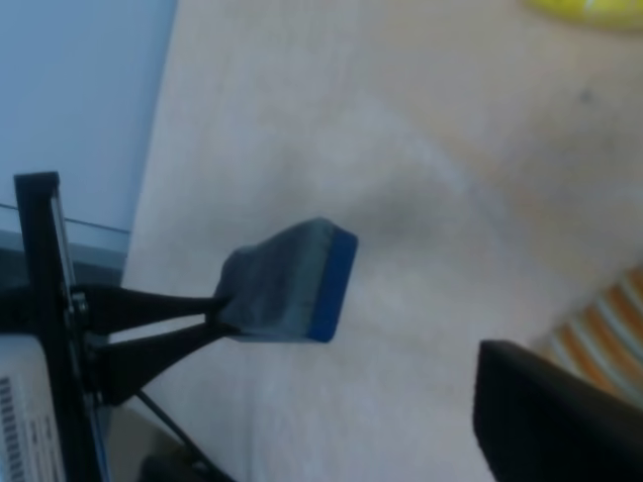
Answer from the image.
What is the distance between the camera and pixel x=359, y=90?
Looks like 578 millimeters.

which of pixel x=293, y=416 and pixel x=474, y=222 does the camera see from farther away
That's pixel x=293, y=416.

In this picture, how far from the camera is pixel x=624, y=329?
333 millimeters.

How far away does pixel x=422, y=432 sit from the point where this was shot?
It's roughly 449 millimeters from the lens.

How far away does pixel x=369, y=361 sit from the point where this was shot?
About 502 millimeters from the camera.

